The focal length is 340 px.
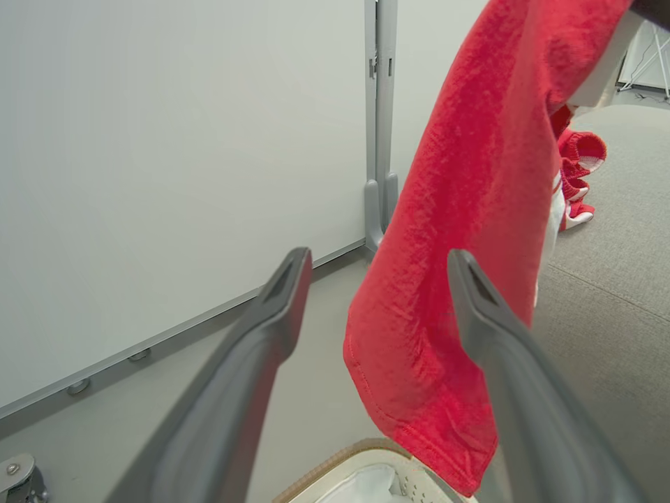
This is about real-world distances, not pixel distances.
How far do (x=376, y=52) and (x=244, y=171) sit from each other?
1.223ft

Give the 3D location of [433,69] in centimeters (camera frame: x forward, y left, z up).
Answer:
(77.8, -23.7, 44.0)

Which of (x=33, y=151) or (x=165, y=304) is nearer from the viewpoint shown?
(x=33, y=151)

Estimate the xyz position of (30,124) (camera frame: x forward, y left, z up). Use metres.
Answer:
(0.429, 0.373, 0.155)

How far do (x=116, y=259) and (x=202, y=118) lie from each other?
10.24 inches

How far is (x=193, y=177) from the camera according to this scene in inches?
22.66

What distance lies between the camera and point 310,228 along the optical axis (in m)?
0.773

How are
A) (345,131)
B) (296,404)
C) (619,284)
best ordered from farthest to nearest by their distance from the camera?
(345,131), (296,404), (619,284)

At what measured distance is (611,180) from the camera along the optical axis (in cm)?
46.0

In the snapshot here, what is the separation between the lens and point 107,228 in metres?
0.534

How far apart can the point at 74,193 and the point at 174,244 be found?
15.9 centimetres

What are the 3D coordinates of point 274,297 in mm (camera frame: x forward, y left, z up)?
(85, 14, -11)

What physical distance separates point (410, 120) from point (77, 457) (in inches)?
35.94

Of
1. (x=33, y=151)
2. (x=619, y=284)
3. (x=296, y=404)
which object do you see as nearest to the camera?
(x=619, y=284)

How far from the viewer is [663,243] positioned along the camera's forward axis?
1.131 ft

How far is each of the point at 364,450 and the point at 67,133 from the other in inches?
21.43

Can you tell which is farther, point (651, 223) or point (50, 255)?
point (50, 255)

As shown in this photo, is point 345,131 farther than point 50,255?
Yes

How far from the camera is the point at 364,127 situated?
0.741m

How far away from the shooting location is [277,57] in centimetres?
56.6

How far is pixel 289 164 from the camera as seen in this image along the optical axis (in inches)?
26.44

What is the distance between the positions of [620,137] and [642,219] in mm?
378

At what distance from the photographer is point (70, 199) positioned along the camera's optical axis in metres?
0.490
